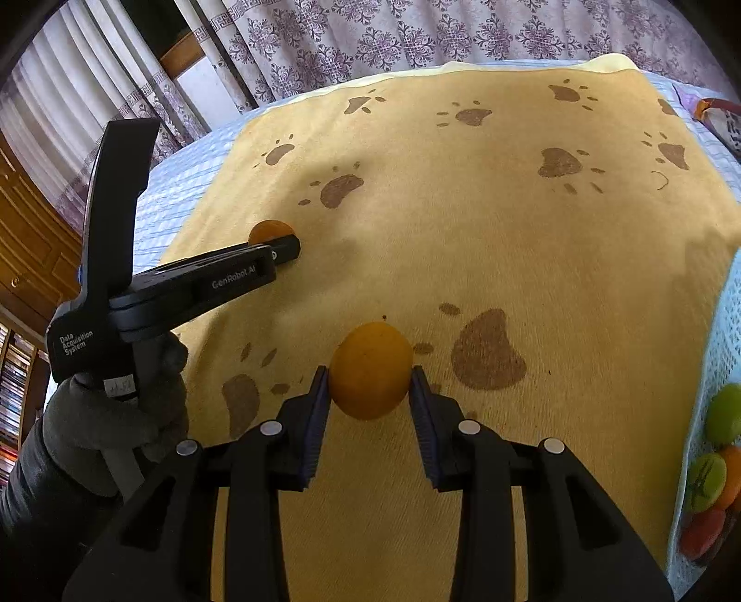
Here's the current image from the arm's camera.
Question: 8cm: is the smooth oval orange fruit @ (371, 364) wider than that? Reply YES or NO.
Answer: NO.

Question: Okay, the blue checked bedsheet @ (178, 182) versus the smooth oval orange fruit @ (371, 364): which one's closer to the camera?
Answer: smooth oval orange fruit

